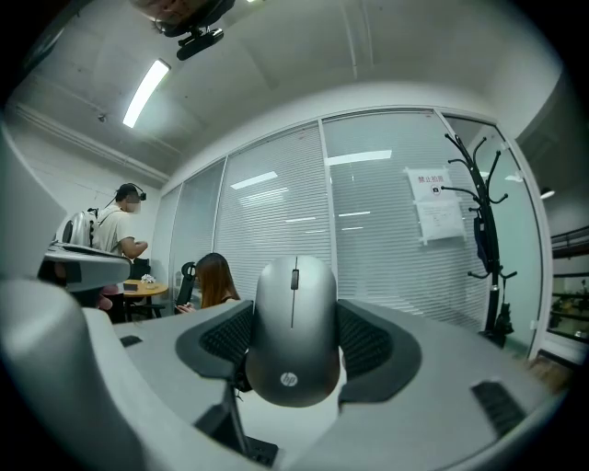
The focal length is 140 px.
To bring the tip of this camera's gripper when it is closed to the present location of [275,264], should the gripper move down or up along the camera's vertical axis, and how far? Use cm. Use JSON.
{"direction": "up", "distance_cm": 3.1}

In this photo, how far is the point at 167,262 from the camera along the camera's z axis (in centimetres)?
158.4

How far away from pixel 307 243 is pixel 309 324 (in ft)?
2.524

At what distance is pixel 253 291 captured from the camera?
3.077 feet

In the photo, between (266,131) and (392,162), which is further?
(266,131)

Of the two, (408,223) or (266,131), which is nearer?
(408,223)

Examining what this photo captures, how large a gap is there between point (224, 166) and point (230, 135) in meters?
0.485

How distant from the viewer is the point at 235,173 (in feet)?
4.018

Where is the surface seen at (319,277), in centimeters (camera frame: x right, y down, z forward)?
(1.9, 3.1, 9.5)

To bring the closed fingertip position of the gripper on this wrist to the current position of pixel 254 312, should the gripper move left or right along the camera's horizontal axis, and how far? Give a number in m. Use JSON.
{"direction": "left", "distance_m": 0.020}

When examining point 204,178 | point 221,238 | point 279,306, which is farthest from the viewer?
point 204,178

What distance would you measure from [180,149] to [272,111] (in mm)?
2259

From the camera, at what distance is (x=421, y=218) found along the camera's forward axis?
603 mm

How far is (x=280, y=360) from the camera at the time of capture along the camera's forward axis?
0.066 m

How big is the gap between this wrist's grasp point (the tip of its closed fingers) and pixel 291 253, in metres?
0.768

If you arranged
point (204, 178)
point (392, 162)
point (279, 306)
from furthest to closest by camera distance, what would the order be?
point (204, 178)
point (392, 162)
point (279, 306)

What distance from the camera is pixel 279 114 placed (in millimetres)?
1139

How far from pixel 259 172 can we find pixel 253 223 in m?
0.444

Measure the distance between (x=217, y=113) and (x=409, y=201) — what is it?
269.0 centimetres

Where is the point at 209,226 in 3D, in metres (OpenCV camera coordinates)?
(-0.833, -0.072, 1.250)

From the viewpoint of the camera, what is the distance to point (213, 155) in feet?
4.771

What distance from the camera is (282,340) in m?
0.071

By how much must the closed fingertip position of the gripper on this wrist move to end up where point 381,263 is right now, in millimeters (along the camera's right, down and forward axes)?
(483, 107, 560)

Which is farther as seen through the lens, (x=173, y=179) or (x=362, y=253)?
(x=173, y=179)

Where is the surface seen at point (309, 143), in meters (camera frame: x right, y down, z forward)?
(0.125, -0.694, 0.952)

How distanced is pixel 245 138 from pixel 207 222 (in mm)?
969

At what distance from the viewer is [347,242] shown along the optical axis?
755 mm
